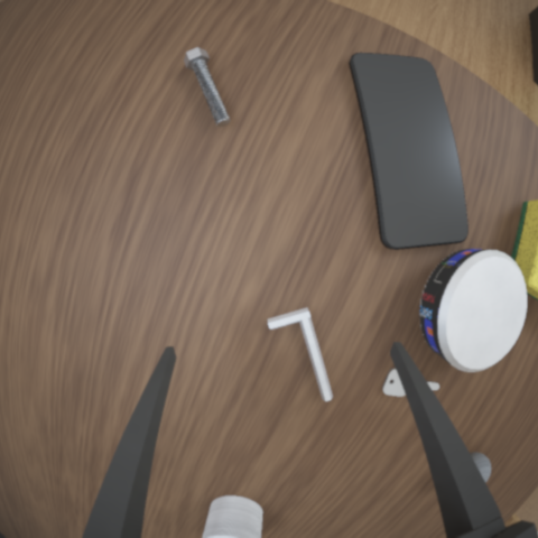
In the left-right direction, how far is the bolt at (206, 83) from the fingers in cm? Return JSON. Positive means right.
=> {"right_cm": -4.8}
Is the gripper going to be short of the bolt at (206, 83) even after moving 8 cm in the direction it points? Return JSON.
=> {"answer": true}
Is the key at (396, 386) still farther away than 1 cm along the line the tool tip is pointing? Return JSON.
=> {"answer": true}
how far from the hex key at (311, 344) are the gripper tips right now
Use cm. Return JSON.
=> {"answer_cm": 5.7}
how much to move the arm left or right and up or down so it lines up with the phone at (409, 151)
Use cm. Return JSON. Positive means right and down.
=> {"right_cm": 8.9, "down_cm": -8.2}
How far in front of the end effector tip, along its axis, is the phone at (409, 151) in cm? Return JSON.
=> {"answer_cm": 9.1}
In the image from the wrist camera, what shift lines the gripper up on the cylinder at (233, 518) in cm? Return JSON. Count right and down as positive.
=> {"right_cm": -4.0, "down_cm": 17.0}
Does the extended centerline of the gripper come within 1 cm of the spot at pixel (311, 272)? Return JSON.
=> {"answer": false}
